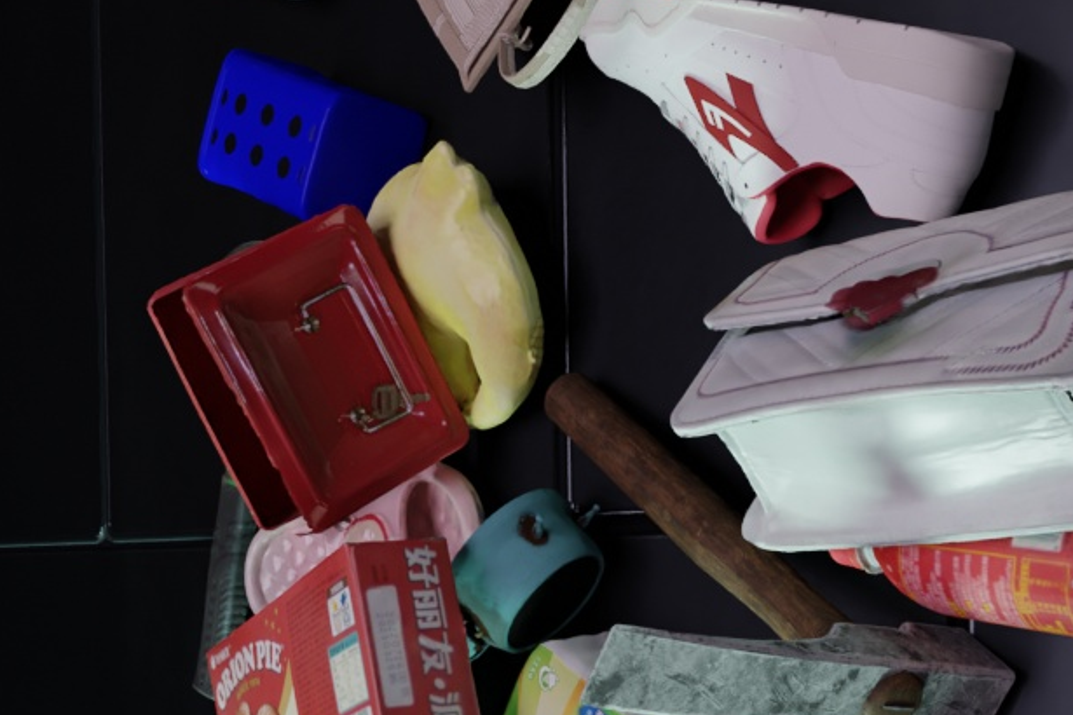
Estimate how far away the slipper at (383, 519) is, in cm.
99.3
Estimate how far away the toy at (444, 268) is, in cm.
91.9
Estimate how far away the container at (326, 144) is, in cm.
99.4
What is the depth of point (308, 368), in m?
0.865
